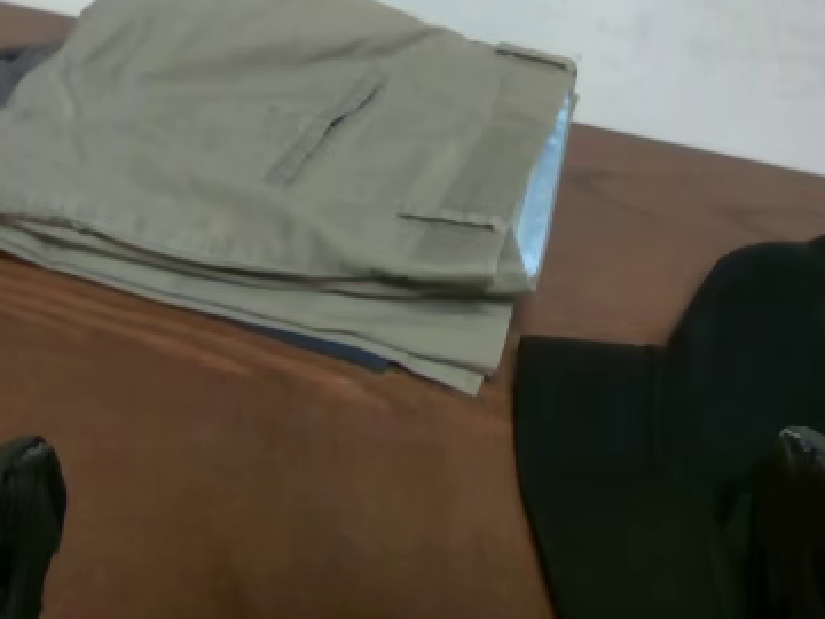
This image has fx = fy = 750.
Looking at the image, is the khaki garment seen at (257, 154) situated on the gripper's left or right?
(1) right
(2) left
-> 2
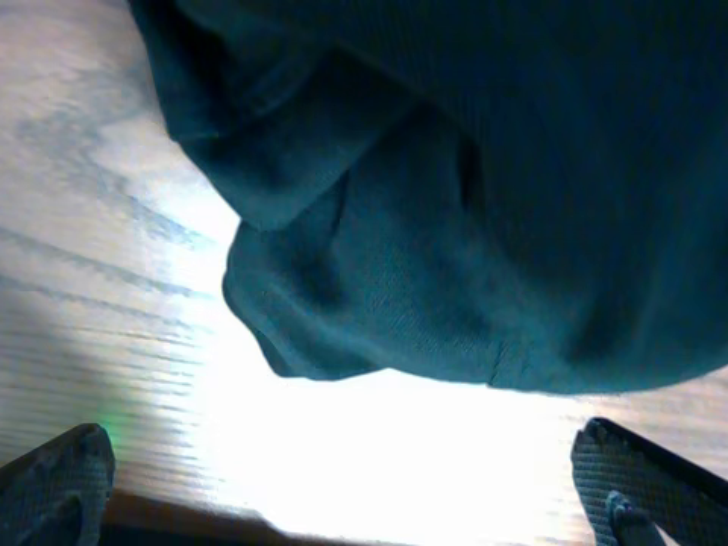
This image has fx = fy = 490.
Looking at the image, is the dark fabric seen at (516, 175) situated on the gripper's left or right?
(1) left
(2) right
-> 2
